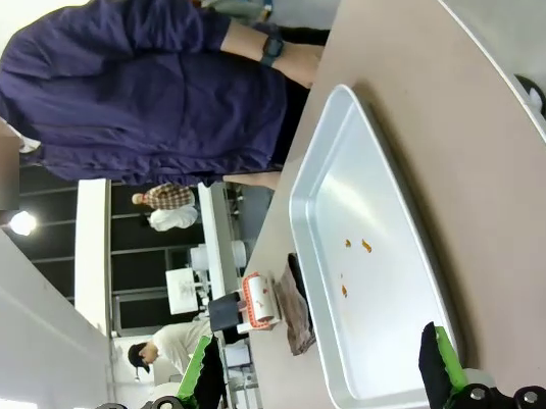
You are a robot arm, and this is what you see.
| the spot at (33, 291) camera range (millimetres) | 3053 |
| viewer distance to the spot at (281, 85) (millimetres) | 720 |
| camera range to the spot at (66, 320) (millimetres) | 3883 |
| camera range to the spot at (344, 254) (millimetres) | 487 |
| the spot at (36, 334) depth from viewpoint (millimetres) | 2915 |
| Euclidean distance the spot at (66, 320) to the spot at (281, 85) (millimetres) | 4355 |
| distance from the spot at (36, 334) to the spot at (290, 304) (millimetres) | 3345 |
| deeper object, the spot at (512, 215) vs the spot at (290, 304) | spot at (290, 304) |
